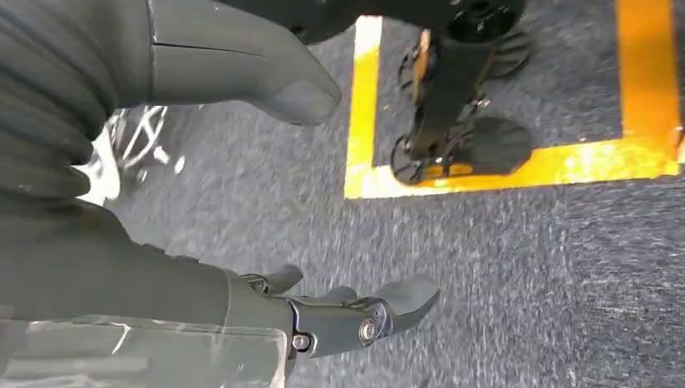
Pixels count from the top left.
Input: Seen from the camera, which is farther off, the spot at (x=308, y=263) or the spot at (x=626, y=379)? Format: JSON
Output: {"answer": "spot at (x=308, y=263)"}
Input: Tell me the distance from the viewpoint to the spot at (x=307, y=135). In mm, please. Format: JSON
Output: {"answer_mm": 904}
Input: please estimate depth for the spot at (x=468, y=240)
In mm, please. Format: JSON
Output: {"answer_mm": 620}
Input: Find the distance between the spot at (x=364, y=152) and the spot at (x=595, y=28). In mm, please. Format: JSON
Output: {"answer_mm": 451}
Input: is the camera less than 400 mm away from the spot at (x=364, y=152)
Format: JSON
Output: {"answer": false}
